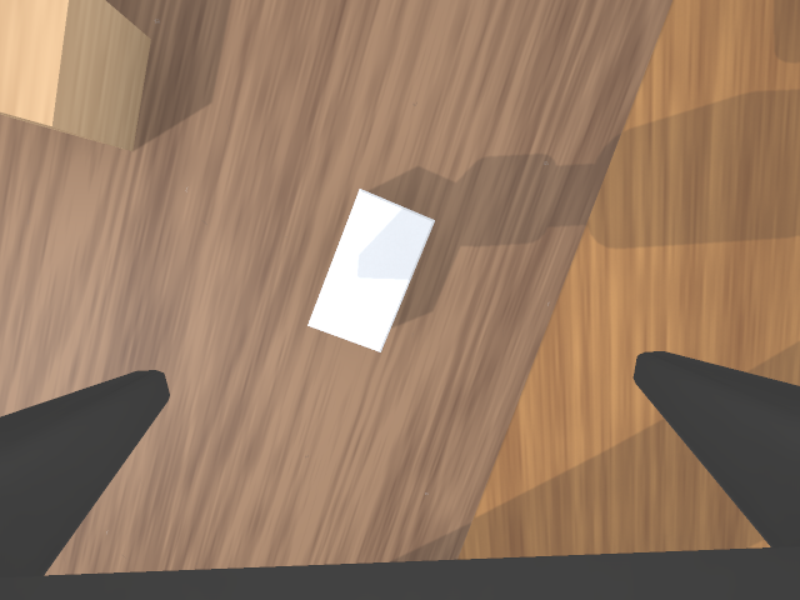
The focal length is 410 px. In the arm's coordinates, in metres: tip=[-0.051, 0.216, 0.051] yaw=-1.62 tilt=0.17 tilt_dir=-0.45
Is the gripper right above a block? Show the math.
Block: pixel (370, 270)
Where the gripper would land: (388, 317)
Error right in the image ≈ -0.006 m
Error up in the image ≈ 0.019 m
Image right, in the arm's axes = (cos(yaw), sin(yaw)) = (cos(-1.62), sin(-1.62)) = (-0.049, -0.999)
Image up, in the arm's axes = (-sin(yaw), cos(yaw)) = (0.999, -0.049)
Move = error right × image right + error up × image up = -0.006 × (-0.049, -0.999) + 0.019 × (0.999, -0.049) = (0.019, 0.005) m
Target = tip + move = (-0.051, 0.216) + (0.019, 0.005) = (-0.032, 0.221) m
Distance to move = √(0.019² + 0.005²) = 0.01965 m
Lined up (within 0.02 m)? 0.01965 < 0.02, so yes
